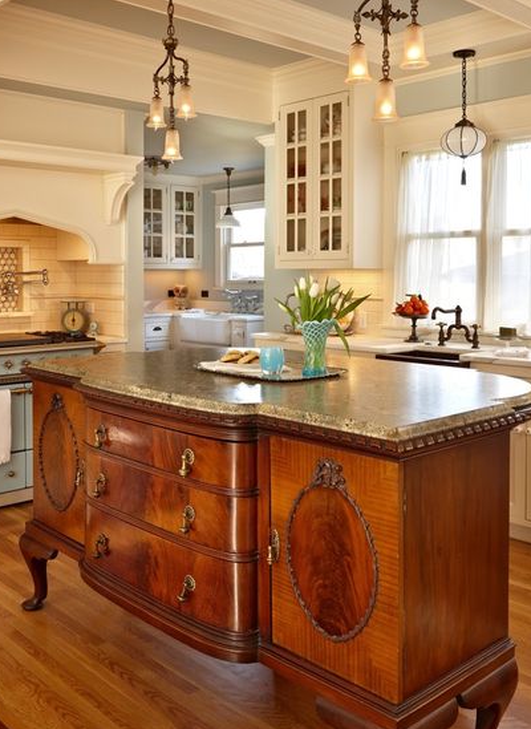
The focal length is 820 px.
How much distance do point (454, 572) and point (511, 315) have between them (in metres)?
3.29

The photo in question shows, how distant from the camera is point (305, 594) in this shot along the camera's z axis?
2.19 m

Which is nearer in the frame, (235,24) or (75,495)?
(75,495)

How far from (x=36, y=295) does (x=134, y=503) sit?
11.9 ft

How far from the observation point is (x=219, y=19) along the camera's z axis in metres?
4.29

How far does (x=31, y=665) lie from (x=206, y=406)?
1.38 meters

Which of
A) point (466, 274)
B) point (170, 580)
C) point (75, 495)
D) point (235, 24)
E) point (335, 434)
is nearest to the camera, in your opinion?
point (335, 434)

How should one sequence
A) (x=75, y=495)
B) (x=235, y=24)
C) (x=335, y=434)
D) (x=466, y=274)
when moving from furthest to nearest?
1. (x=466, y=274)
2. (x=235, y=24)
3. (x=75, y=495)
4. (x=335, y=434)

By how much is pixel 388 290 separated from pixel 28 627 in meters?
3.54

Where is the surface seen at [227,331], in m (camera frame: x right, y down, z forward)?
(-0.41, -0.36, 8.85)

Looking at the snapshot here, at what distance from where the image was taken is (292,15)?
4548mm

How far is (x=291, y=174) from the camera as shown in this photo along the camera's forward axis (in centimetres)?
604

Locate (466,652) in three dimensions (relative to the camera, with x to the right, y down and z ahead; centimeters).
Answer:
(54, 78, 223)

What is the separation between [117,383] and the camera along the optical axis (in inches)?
107

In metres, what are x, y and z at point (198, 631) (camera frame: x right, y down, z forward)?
(-0.20, 0.80, 2.44)

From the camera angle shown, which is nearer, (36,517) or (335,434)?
(335,434)

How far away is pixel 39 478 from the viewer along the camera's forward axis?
3443mm

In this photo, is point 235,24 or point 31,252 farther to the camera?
point 31,252

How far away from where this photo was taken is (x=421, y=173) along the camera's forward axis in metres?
5.63

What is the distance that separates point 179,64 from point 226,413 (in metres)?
3.68

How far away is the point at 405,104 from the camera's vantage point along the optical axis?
564 cm

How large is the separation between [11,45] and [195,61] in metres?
1.30

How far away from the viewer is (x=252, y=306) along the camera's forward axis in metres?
9.42
